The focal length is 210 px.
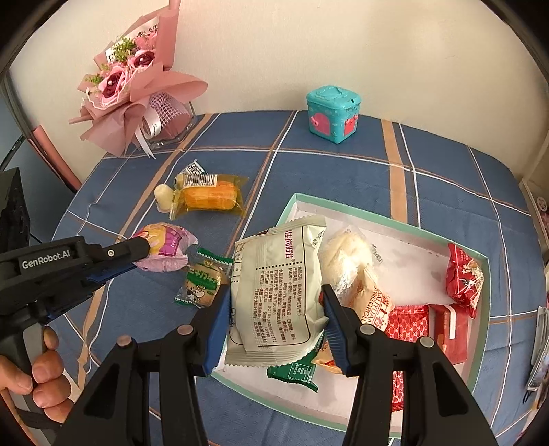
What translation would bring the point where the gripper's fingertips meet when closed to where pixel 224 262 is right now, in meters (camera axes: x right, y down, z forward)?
(-0.060, -0.003, 0.119)

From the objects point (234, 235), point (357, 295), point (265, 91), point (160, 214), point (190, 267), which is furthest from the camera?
point (265, 91)

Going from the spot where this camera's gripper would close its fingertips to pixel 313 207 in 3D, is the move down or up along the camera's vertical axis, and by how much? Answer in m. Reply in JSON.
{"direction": "up", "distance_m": 0.072}

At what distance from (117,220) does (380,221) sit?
1.507ft

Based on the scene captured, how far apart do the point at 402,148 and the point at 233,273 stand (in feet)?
1.26

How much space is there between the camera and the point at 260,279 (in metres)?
0.11

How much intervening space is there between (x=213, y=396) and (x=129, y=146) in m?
0.68

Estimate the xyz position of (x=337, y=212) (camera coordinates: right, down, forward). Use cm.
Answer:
(7.9, -2.8, 25.5)

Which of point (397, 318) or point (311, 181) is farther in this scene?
point (311, 181)

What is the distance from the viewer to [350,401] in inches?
6.23

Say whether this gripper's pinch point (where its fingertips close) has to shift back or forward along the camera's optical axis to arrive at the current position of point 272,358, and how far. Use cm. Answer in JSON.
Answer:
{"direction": "back", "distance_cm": 3.0}

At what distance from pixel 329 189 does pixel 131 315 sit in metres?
0.35

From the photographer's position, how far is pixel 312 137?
0.36m

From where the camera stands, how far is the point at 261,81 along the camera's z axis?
15.04 inches

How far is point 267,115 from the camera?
42.7cm

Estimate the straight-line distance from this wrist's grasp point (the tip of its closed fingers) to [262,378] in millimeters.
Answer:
130

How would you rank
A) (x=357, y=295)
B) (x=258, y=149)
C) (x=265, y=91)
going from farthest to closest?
(x=265, y=91) → (x=258, y=149) → (x=357, y=295)

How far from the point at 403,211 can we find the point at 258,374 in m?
0.28

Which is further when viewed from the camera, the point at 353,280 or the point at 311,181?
the point at 311,181

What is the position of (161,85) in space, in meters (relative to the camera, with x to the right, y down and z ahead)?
(-0.190, -0.253, 0.251)

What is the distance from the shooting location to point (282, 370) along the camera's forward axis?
0.551 feet

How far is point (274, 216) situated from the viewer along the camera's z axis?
0.938 ft

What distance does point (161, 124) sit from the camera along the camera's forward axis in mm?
322

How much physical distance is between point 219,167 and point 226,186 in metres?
0.10

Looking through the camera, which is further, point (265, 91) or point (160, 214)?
point (265, 91)

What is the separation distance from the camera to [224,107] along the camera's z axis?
0.46 m

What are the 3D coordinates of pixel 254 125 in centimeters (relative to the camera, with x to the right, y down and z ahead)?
(-4.2, -23.6, 40.9)
